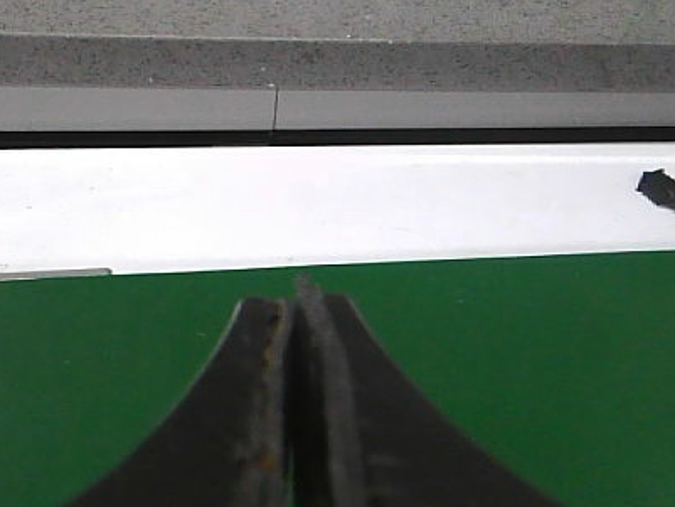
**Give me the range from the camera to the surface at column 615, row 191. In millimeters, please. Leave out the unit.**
622

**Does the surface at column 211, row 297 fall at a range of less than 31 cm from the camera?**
No

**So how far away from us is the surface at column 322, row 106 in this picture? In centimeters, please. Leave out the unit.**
60.4

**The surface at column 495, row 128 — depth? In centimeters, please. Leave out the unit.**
64.8

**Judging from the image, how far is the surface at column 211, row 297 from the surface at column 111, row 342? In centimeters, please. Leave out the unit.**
5.4

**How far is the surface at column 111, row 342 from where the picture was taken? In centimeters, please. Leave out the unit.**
39.3

